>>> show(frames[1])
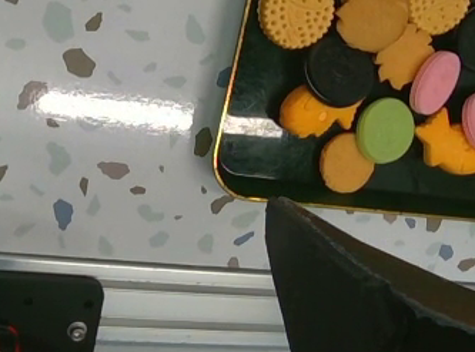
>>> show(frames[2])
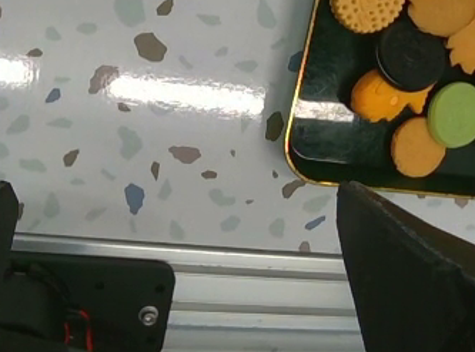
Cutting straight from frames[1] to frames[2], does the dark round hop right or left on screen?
right
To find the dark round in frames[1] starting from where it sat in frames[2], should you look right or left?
left
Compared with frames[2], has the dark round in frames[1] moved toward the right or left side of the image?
left
